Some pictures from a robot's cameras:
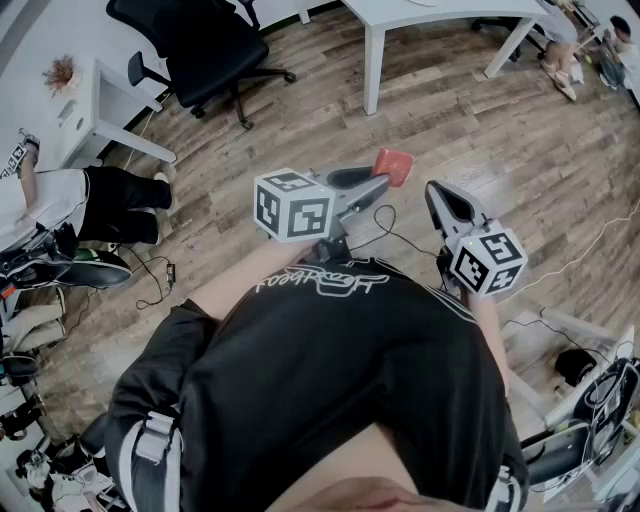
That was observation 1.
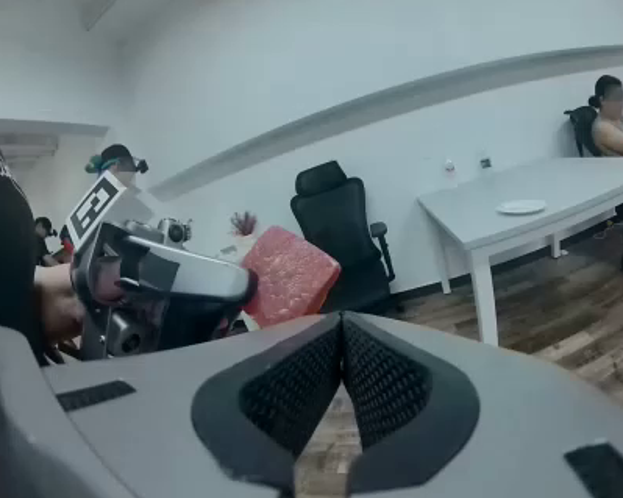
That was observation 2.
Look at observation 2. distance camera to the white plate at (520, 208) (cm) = 59.5
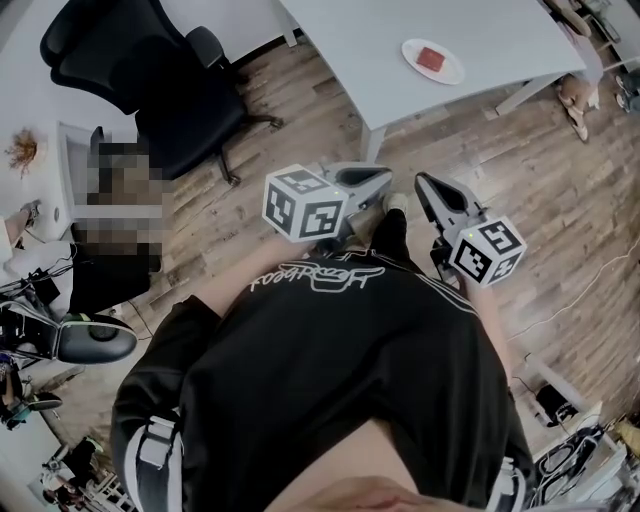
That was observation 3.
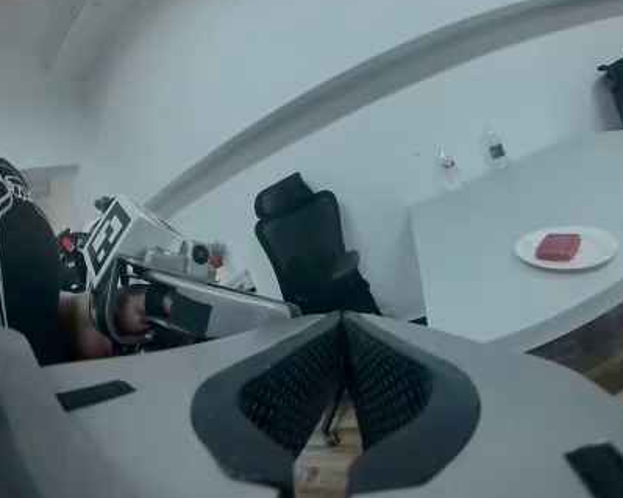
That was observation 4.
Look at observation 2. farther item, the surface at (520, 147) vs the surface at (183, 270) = surface at (520, 147)
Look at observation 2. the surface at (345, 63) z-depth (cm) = 116.3
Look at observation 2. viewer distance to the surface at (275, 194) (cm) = 170.9
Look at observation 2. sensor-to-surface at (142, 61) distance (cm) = 152.8
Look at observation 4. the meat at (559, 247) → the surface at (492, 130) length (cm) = 96.0
